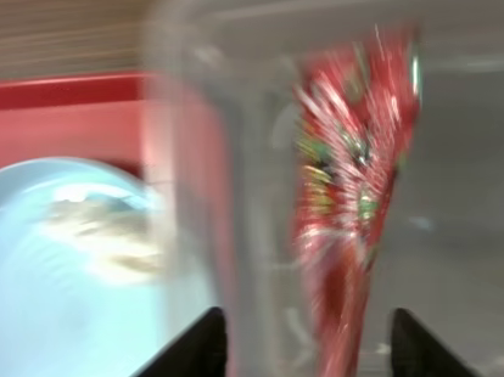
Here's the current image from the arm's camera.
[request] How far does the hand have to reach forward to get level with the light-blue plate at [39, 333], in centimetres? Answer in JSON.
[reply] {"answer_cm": 10.6}
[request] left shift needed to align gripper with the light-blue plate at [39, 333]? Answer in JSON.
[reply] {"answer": true}
